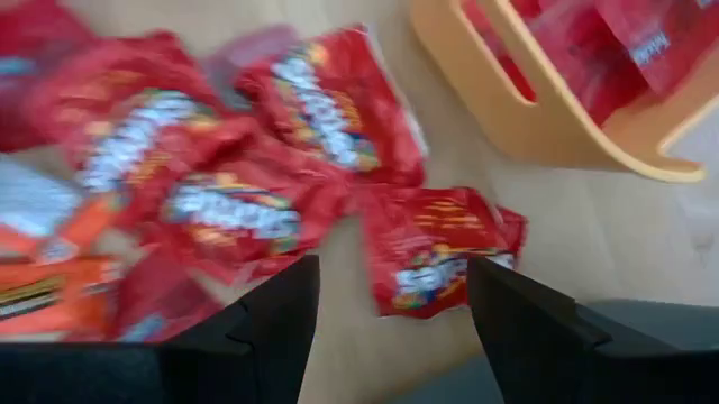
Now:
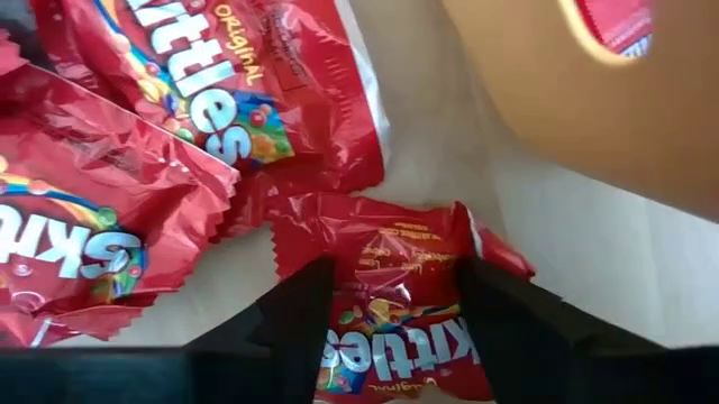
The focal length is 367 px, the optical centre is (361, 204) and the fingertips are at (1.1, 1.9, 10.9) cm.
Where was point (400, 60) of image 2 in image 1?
[433, 115]
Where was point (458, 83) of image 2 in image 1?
[464, 124]
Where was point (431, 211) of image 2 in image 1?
[456, 192]
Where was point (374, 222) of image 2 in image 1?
[426, 200]
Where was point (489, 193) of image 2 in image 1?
[488, 184]
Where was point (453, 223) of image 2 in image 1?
[470, 199]
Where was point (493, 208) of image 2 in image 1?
[491, 193]
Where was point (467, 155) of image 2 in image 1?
[474, 163]
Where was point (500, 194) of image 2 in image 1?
[495, 185]
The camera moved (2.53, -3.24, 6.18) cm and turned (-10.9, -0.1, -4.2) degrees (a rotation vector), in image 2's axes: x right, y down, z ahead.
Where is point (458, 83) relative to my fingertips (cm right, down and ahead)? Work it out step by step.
In image 1: (464, 124)
Lens distortion: small
With the camera's turn undone = (464, 124) rotated by (10.9, 0.1, 4.2) degrees = (480, 55)
Disparity in y = 55 - 83 = -28 px
Pixels from centre = 55 - 204 = -149 px
Depth = (focal length × move down - pixels from centre × move ahead) / disparity = (367 × (-3.24) - (-149) × 6.18) / (-28) = (-1189.08 - (-920.82)) / (-28) = -268.26 / (-28) = 9.6 cm
Right of the camera = (x - centre x) × depth / focal length = (458 - 361) × 9.6 / 367 = 2.5 cm
Down from the camera = (y - centre y) × depth / focal length = (83 - 204) × 9.6 / 367 = -3.2 cm
Offset = (right, down, depth) - fingertips = (2.5, -3.2, 9.6) - (1.1, 1.9, 10.9) = (1.4, -5.1, -1.3) cm
If I closed now, would that point be between the fingertips? no
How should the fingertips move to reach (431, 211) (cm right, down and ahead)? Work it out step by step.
In image 1: (456, 192)
Lens distortion: small
With the camera's turn undone = (456, 192) rotated by (10.9, 0.1, 4.2) degrees = (462, 128)
Disparity in y = 128 - 211 = -83 px
Pixels from centre = 128 - 204 = -76 px
Depth = (focal length × move down - pixels from centre × move ahead) / disparity = (367 × (-3.24) - (-76) × 6.18) / (-83) = (-1189.08 - (-469.68)) / (-83) = -719.4 / (-83) = 8.7 cm
Right of the camera = (x - centre x) × depth / focal length = (431 - 361) × 8.7 / 367 = 1.7 cm
Down from the camera = (y - centre y) × depth / focal length = (211 - 204) × 8.7 / 367 = 0.2 cm
Offset = (right, down, depth) - fingertips = (1.7, 0.2, 8.7) - (1.1, 1.9, 10.9) = (0.6, -1.7, -2.2) cm
If I closed now, would that point be between the fingertips? no
